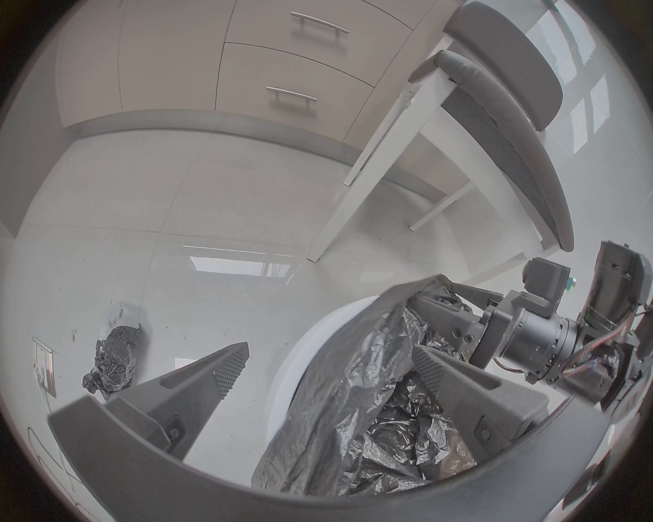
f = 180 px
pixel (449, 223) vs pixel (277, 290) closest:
Pixel (277, 290).
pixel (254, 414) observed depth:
24.5cm.
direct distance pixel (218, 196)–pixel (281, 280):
28.7cm.
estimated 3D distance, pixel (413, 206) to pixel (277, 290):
77.1cm.
